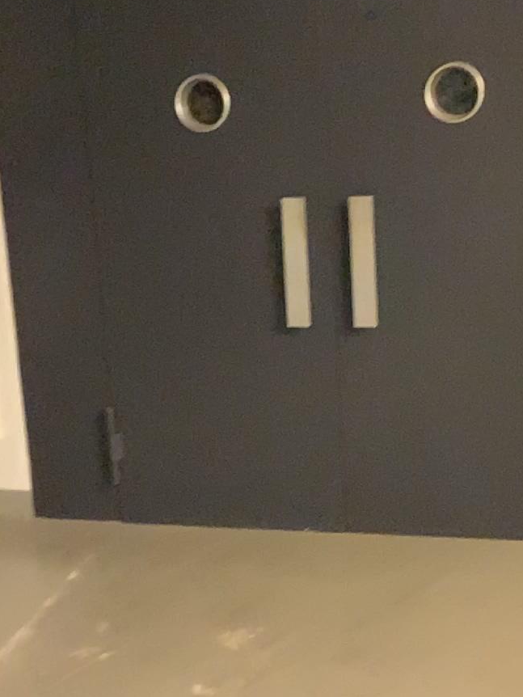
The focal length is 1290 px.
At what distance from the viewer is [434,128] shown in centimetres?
427

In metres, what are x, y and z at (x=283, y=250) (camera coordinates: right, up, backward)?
(0.08, 0.34, -4.49)

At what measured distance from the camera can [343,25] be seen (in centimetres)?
430

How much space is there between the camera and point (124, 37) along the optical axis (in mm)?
4565

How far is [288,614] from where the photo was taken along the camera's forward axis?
3.97 metres

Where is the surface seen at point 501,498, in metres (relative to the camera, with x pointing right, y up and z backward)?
(0.84, -0.53, -4.47)

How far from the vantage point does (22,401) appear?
4.93m

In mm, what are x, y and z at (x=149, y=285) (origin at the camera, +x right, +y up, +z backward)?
(-402, 224, -4720)

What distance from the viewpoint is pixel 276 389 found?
4627mm

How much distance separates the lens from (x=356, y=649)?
12.0 feet

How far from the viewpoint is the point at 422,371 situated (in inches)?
175

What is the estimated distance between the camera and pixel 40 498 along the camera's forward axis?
4.95m
